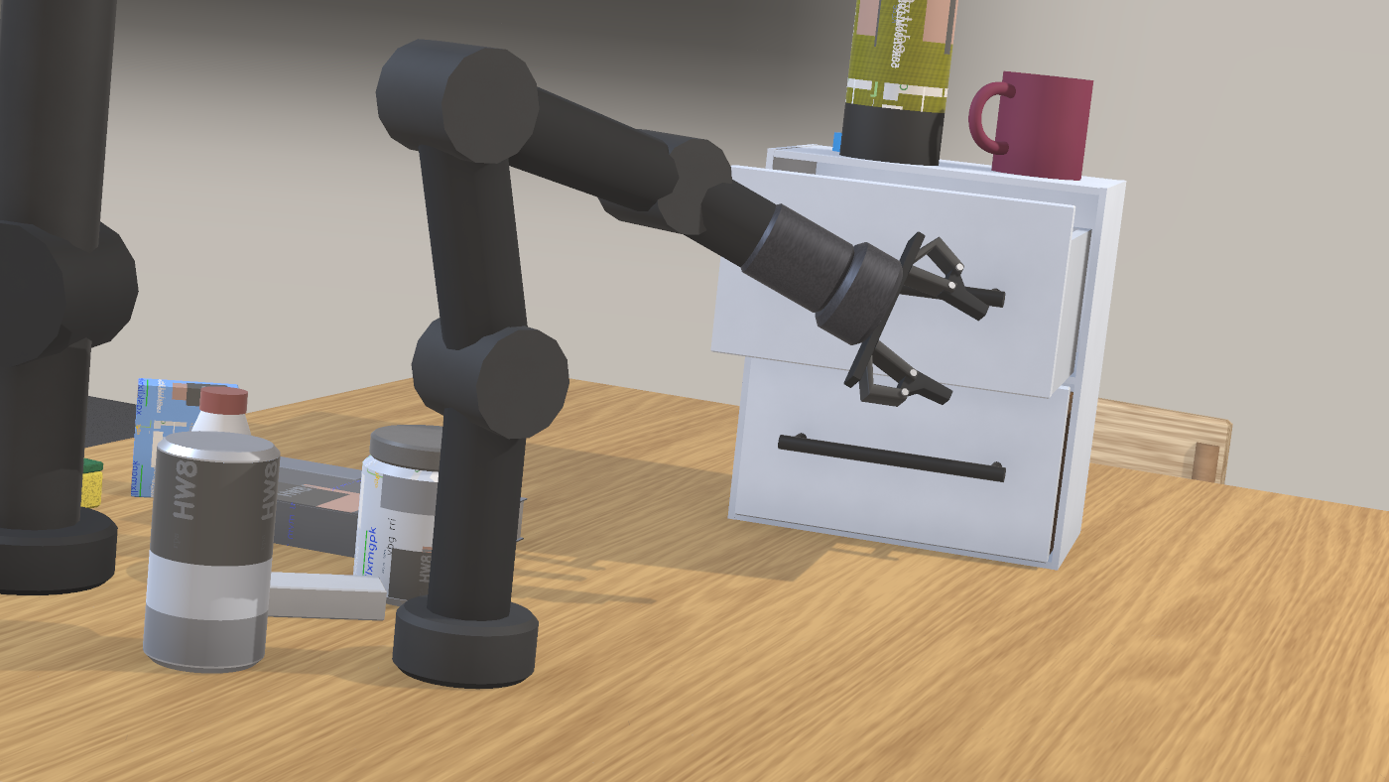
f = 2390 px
Q: Is the distance from the camera to the mug at 1036,124 smaller than the distance from the camera to the can at 210,551?
A: no
Q: Is the distance from the camera to the surface at 1335,553 smaller than the distance from the camera to the surface at 78,665?
A: no
Q: Could you tell me how far apart the mug at 1036,124 and the can at 210,551 really are? Tell me briefly.
A: About 2.6 feet.
Q: depth from camera for the surface at 508,268
Answer in a sentence.
A: That's 4.2 feet.
Q: distance camera the surface at 446,50
Tell me briefly.
A: 4.1 feet.
Q: how far the surface at 337,613 from the surface at 413,654
Answer in a sentence.
A: That's roughly 0.4 feet.
